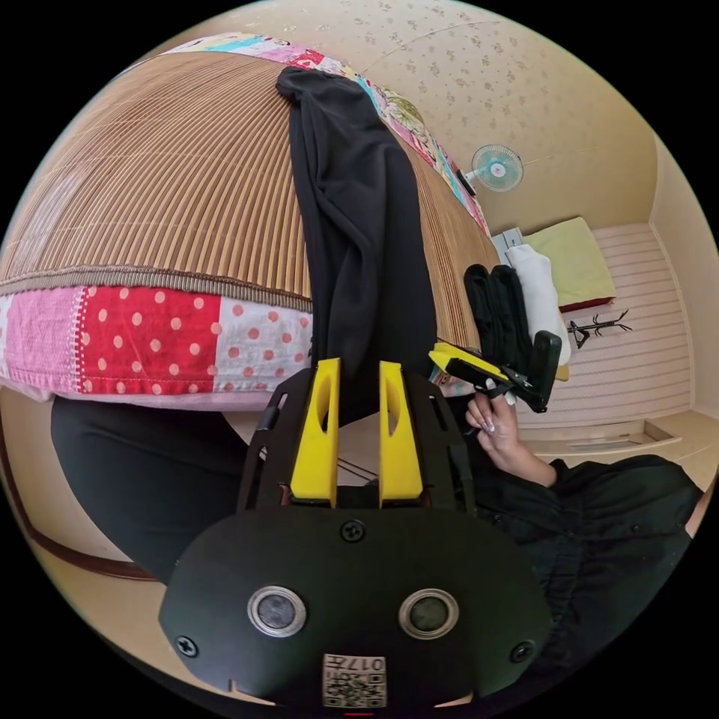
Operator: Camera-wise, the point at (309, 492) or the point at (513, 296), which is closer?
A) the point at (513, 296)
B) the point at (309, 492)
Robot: B
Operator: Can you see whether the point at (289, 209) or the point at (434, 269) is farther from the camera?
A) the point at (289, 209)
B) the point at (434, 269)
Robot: B
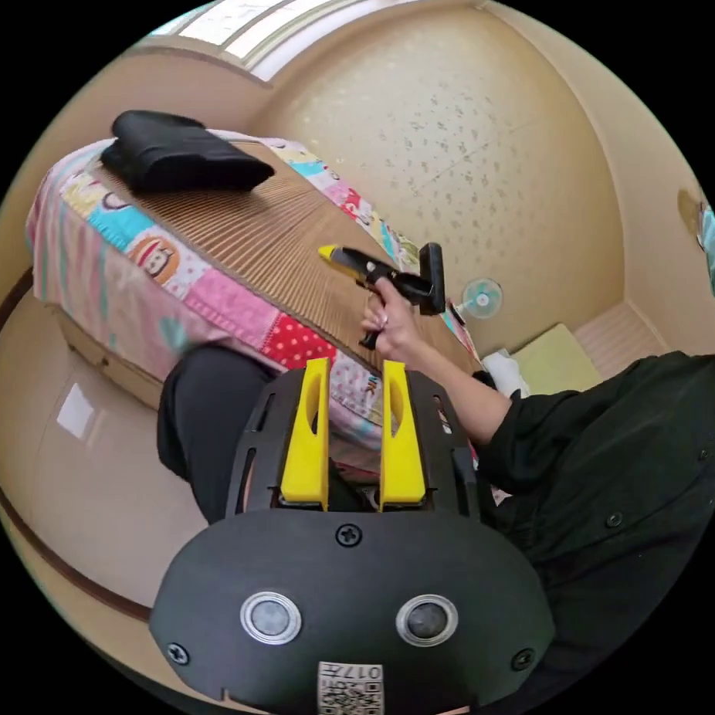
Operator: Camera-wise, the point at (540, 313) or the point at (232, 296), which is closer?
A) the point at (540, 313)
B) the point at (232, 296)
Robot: B
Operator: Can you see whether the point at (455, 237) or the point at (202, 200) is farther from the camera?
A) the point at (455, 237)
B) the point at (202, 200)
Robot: A
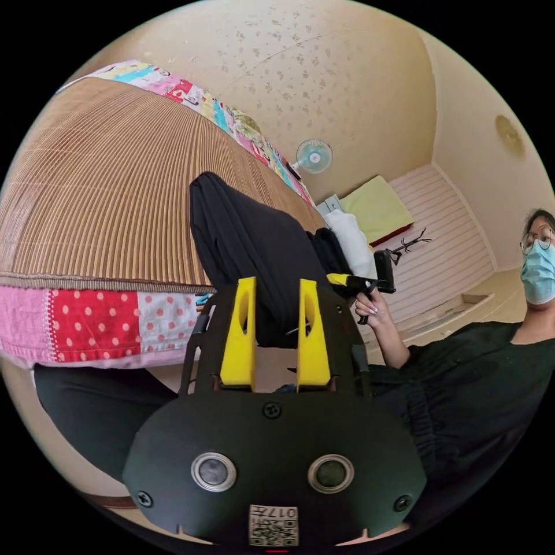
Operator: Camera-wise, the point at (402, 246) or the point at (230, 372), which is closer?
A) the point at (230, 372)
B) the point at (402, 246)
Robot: A
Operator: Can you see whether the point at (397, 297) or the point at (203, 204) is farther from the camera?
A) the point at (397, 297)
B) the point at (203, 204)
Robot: A
